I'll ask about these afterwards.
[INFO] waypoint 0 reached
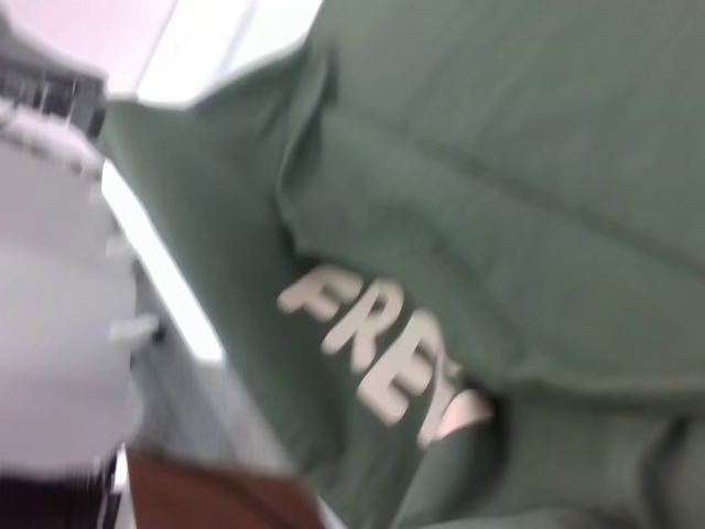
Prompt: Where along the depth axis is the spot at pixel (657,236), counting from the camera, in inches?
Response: ~10.6 inches.

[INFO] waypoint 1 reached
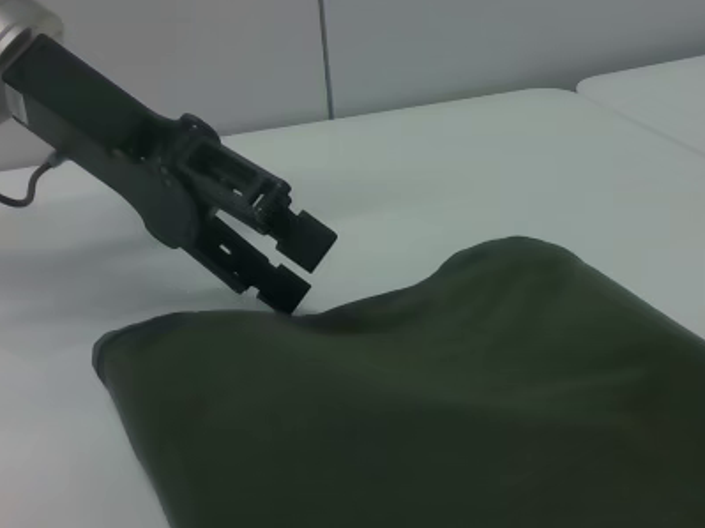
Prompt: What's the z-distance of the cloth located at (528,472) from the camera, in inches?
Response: ~14.8 inches.

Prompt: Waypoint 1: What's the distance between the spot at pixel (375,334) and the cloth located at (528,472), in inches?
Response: ~4.6 inches.

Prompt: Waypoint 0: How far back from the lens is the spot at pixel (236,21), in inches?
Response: ~26.7 inches.

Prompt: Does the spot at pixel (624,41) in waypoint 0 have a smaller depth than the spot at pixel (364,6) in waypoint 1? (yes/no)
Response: Yes.

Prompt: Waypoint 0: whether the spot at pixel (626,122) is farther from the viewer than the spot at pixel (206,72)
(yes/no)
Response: No.

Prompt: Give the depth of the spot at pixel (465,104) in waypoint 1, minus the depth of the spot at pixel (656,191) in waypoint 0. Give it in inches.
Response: 20.3 inches.

